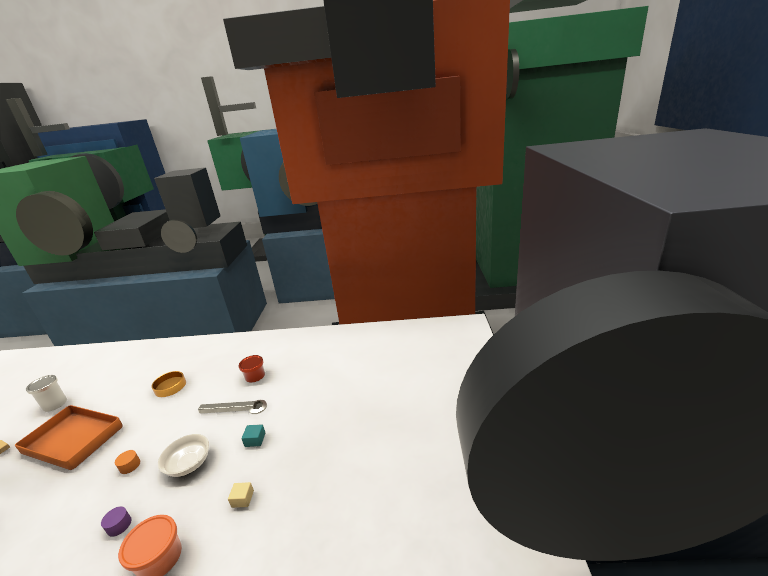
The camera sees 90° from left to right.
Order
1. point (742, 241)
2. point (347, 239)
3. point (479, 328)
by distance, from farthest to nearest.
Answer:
point (347, 239) > point (479, 328) > point (742, 241)

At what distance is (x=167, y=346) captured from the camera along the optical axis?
123.9cm

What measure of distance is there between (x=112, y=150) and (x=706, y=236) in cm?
437.0

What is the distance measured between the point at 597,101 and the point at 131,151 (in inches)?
157.71

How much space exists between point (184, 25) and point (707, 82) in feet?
14.485

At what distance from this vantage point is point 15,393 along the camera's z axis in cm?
110.0

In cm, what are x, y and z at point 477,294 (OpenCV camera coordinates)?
(65.0, 4.5, 269.7)

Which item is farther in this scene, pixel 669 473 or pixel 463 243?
pixel 463 243

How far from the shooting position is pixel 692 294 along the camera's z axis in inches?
13.43

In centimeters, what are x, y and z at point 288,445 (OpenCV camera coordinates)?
(-20.7, 34.1, 84.0)

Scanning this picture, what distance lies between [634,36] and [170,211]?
2.767m

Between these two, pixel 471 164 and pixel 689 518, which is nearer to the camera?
pixel 689 518

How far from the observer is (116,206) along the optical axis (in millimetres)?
3852

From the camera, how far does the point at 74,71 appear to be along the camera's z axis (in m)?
3.930

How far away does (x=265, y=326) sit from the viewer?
9.289ft

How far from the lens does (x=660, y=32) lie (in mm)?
3110

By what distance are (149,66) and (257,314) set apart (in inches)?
116.75

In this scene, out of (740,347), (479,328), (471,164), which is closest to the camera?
(740,347)

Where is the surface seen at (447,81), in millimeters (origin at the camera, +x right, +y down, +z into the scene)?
(194, -629, 1183)

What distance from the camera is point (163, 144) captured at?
13.928 ft

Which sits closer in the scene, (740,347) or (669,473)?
(740,347)

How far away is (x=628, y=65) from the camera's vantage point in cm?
356.0

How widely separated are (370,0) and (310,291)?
7.701 ft
